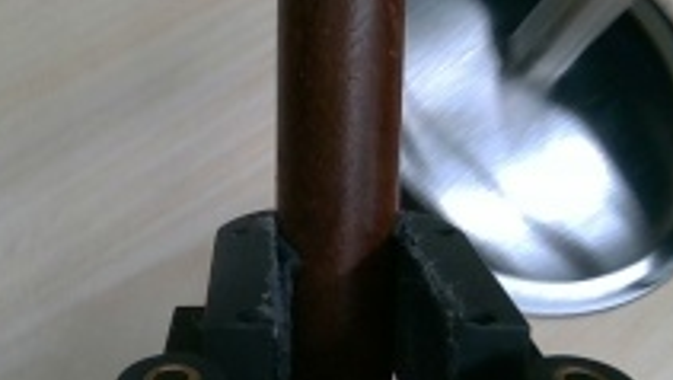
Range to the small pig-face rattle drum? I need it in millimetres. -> small pig-face rattle drum not visible
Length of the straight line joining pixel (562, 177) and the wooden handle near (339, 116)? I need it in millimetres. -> 148
